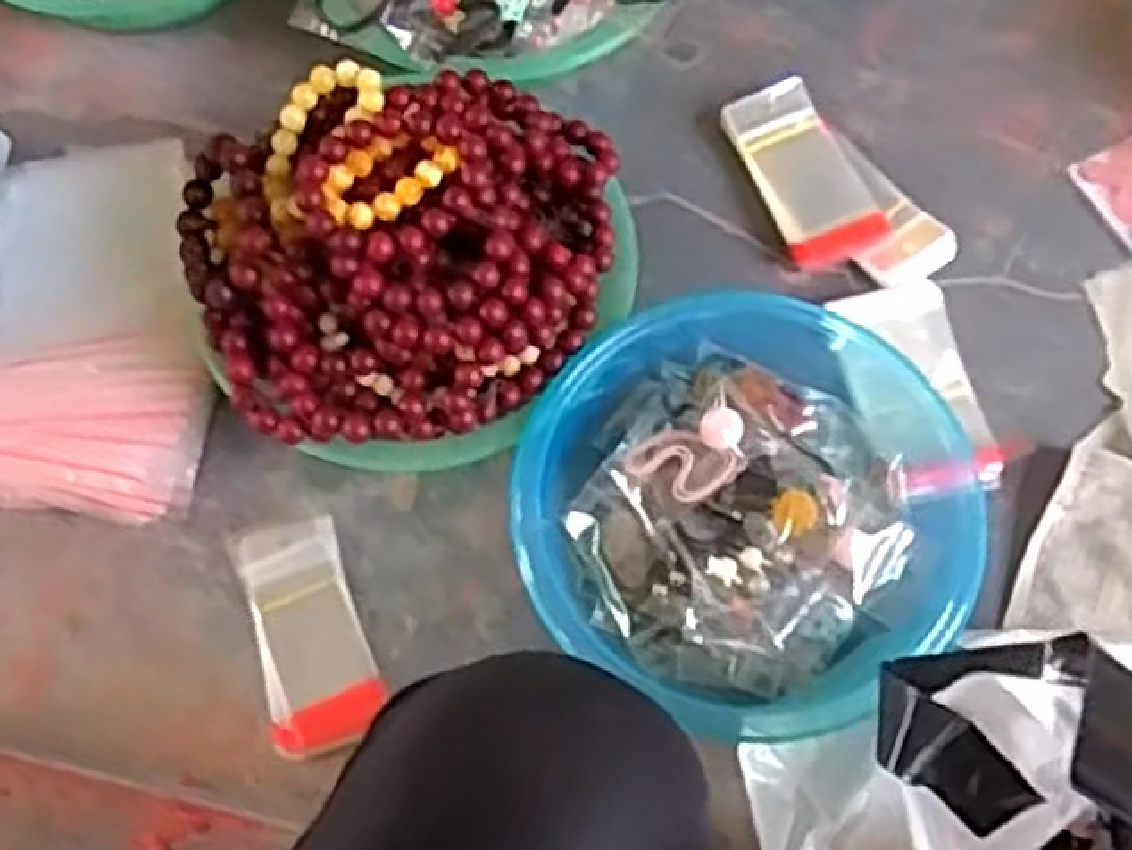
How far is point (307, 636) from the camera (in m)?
0.66
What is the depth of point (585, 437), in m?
0.61
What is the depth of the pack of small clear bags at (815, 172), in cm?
74.2
